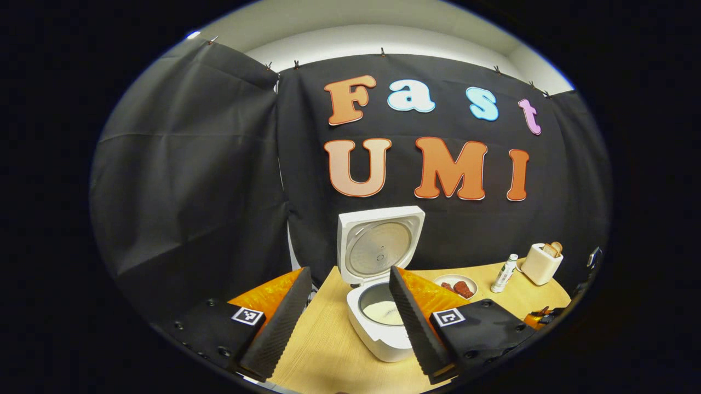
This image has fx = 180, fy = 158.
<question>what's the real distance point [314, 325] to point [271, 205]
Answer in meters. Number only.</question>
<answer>0.645</answer>
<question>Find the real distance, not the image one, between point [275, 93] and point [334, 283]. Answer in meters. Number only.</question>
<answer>1.177</answer>
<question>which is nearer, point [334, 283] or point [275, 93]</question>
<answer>point [334, 283]</answer>
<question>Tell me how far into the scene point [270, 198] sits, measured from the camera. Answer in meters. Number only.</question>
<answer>0.808</answer>
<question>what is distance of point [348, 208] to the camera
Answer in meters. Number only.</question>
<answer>0.837</answer>
